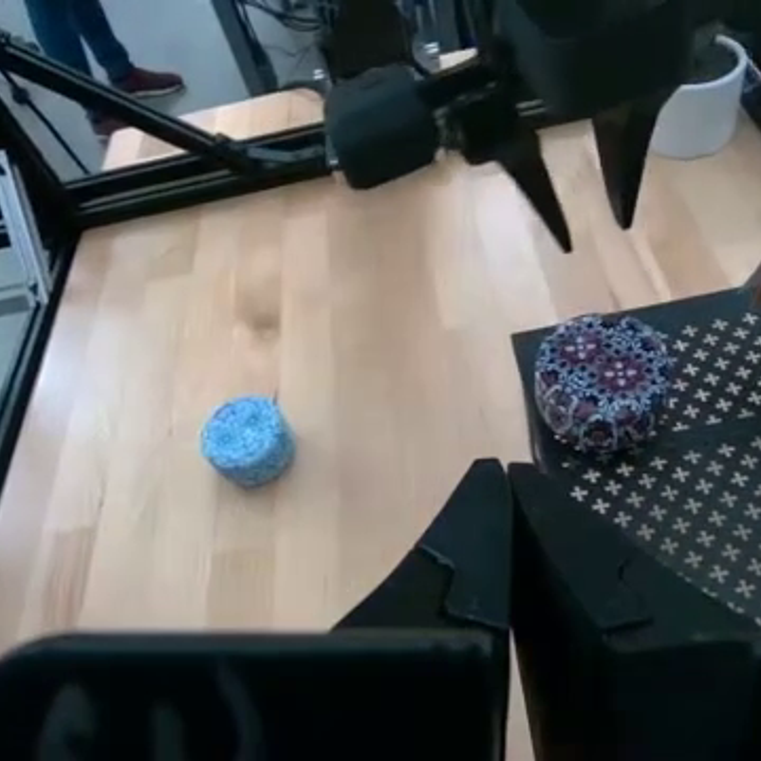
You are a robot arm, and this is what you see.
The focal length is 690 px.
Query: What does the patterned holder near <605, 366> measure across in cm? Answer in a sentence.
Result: Side to side, the width of the patterned holder near <605, 366> is about 6.2 cm.
